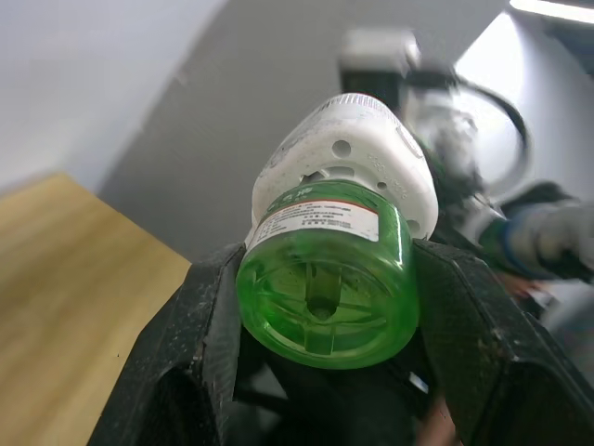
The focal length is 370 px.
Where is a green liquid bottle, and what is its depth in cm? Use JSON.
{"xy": [327, 290], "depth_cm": 8.8}
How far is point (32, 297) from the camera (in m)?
0.344
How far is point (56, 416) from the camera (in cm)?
27.9
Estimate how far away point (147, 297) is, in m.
0.447
